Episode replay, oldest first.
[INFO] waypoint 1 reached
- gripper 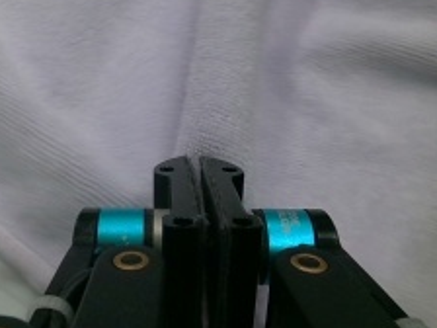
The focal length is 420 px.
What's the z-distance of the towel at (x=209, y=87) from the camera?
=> 0.121 m.
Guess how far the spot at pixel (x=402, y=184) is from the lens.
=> 0.114 m.
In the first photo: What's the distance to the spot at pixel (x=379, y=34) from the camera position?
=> 0.145 m.
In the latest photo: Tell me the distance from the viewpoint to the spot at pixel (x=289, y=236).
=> 0.084 m.
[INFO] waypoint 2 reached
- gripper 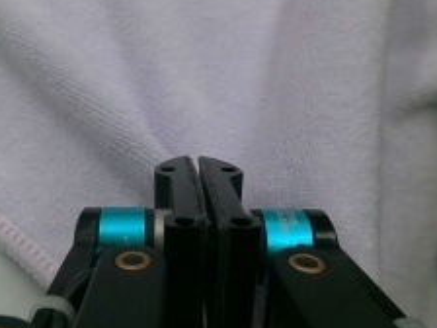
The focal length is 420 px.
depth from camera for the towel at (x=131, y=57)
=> 0.139 m.
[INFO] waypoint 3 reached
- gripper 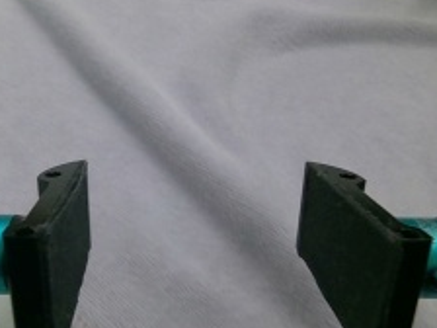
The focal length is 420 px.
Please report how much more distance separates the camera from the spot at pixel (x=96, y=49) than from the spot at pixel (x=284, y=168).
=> 0.037 m.
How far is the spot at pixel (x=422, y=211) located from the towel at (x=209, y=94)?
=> 0.110 m.
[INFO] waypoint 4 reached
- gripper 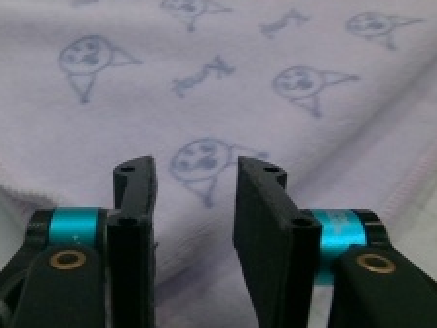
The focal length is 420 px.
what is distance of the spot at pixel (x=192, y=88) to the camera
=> 0.165 m.
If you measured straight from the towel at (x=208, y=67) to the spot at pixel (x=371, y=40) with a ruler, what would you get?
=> 0.077 m.
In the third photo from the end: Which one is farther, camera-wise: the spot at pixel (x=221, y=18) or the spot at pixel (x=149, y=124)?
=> The spot at pixel (x=221, y=18).
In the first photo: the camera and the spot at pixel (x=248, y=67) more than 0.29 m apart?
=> No.
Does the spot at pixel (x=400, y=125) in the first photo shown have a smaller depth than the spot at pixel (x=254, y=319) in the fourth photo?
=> No.
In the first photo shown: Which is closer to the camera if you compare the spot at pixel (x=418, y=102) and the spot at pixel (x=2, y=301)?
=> The spot at pixel (x=2, y=301).
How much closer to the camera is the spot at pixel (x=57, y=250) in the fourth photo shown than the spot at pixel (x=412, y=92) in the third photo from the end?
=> 0.070 m.
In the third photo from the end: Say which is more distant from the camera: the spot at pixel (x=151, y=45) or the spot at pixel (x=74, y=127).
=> The spot at pixel (x=151, y=45).
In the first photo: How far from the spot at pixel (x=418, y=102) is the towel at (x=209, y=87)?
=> 0.064 m.
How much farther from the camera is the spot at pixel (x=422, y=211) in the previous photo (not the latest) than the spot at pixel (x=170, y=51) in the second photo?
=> 0.045 m.
